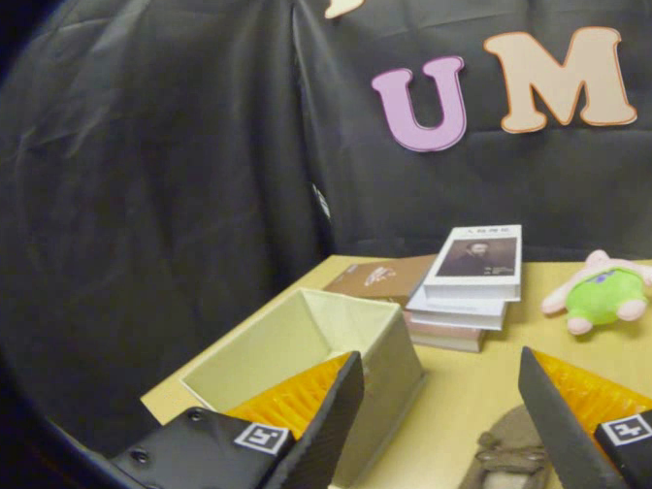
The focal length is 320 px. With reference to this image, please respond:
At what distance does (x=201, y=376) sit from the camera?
38.5 cm

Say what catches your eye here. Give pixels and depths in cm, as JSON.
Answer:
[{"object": "box", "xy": [386, 371], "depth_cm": 34.4}]

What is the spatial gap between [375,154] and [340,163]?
0.495 feet

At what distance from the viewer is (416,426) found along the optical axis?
1.167 ft

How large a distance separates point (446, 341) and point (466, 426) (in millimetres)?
175

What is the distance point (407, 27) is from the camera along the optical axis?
72.8 cm

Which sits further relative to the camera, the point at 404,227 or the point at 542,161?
the point at 404,227

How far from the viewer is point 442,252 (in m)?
0.600

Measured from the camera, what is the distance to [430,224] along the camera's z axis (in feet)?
3.204

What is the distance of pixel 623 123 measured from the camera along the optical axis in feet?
1.475

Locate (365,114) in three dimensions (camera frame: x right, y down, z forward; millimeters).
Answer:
(102, -485, 969)

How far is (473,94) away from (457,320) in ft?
2.219

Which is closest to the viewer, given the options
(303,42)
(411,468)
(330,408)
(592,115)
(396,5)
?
(330,408)

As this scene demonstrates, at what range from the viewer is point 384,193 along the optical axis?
3.434 feet

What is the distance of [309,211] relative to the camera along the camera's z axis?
1.135 meters

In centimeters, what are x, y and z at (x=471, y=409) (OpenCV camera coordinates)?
(17.1, 26.3, 34.5)

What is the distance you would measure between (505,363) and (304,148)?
100.6cm

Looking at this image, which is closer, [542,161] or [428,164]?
[542,161]
